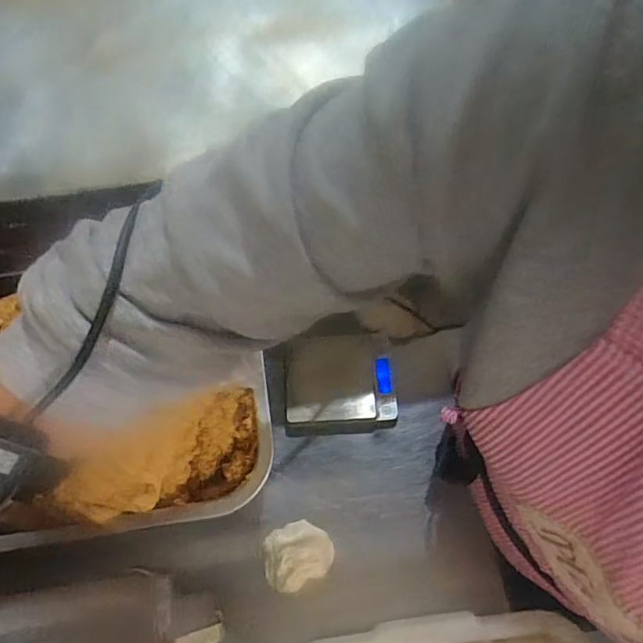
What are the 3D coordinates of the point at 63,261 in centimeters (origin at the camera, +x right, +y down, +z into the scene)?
(-13.0, -3.0, 25.7)

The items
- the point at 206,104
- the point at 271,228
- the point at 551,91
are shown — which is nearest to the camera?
the point at 551,91

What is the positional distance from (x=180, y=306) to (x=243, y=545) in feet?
1.186

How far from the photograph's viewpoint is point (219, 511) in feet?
1.333

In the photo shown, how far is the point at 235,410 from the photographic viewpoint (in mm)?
457

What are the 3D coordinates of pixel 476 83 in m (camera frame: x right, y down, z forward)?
(0.053, -0.082, 0.175)

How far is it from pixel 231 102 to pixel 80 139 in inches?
6.01

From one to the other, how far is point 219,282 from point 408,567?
0.424 m

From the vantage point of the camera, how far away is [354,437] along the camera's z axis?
0.574m

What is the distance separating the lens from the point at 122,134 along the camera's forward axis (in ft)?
1.652

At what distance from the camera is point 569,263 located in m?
0.196

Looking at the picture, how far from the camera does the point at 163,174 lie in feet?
1.633

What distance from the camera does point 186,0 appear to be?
0.573 m

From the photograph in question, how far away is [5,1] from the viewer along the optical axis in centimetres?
58.7

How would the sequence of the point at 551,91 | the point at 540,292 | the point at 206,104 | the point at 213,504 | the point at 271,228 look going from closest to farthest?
1. the point at 551,91
2. the point at 540,292
3. the point at 271,228
4. the point at 213,504
5. the point at 206,104

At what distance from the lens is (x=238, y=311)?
25.6 cm

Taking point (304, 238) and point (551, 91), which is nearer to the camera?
point (551, 91)

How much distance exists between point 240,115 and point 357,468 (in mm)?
394

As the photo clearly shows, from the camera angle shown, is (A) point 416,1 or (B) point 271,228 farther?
(A) point 416,1

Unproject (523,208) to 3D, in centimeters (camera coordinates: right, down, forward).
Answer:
(7.3, -4.1, 18.5)

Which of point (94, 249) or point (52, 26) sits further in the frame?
point (52, 26)

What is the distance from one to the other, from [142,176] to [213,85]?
120 millimetres

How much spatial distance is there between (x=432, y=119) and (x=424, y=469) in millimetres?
454
